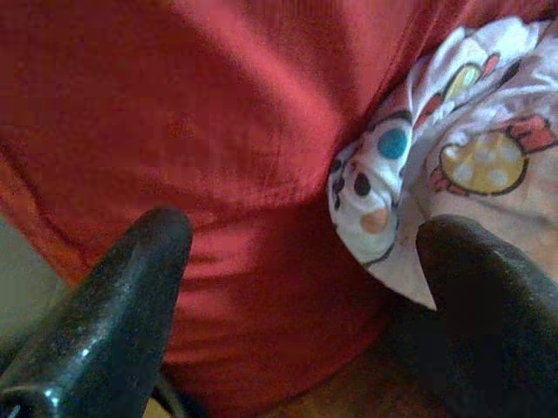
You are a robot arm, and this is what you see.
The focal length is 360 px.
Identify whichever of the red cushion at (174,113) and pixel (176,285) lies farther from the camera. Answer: the red cushion at (174,113)
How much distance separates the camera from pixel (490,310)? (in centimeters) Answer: 7 cm
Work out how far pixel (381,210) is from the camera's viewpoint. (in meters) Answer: 0.22 m
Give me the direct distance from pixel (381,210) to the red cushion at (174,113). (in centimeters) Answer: 15 cm
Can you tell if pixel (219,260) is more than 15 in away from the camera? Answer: no
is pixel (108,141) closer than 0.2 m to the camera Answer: yes
